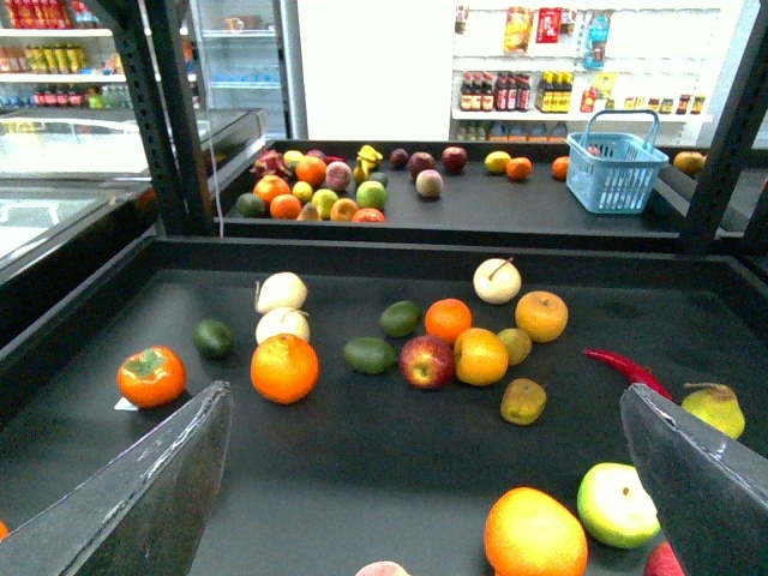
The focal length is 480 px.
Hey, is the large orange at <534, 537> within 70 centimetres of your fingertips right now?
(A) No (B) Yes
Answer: (B)
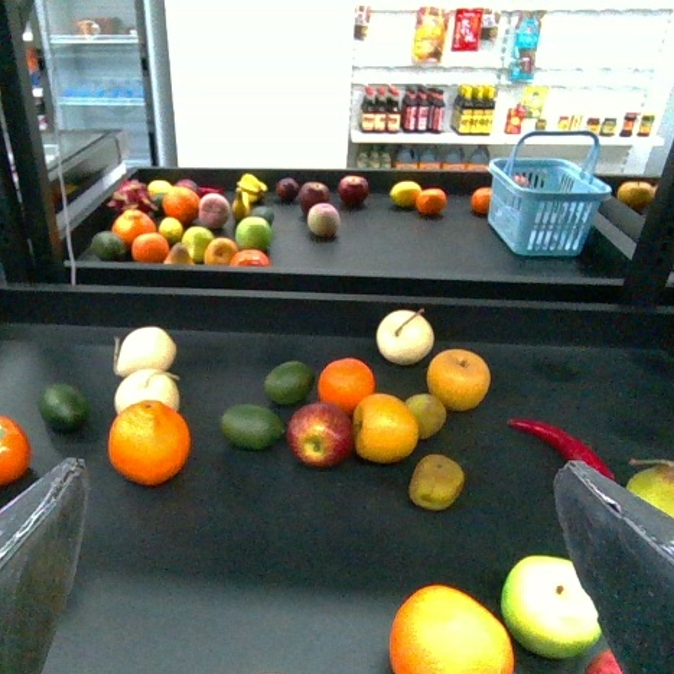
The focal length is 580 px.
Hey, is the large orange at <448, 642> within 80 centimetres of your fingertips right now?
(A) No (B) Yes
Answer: (B)
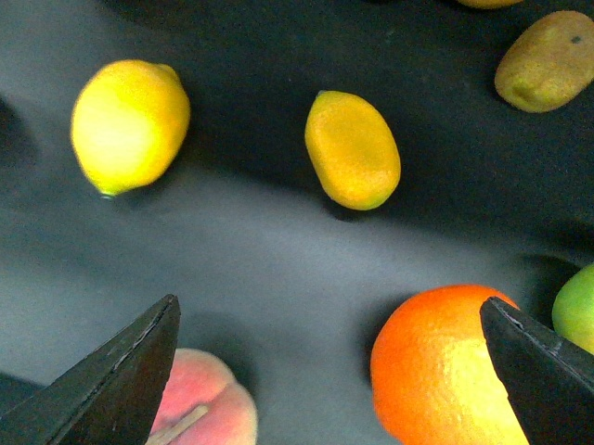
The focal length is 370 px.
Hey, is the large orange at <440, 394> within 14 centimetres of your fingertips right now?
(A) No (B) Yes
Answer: (B)
